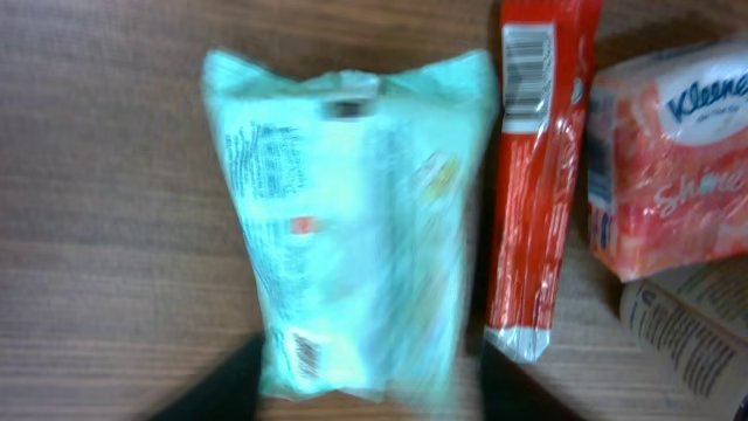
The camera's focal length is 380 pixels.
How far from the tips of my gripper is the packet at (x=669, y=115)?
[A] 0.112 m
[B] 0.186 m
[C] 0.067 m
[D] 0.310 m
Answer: [A] 0.112 m
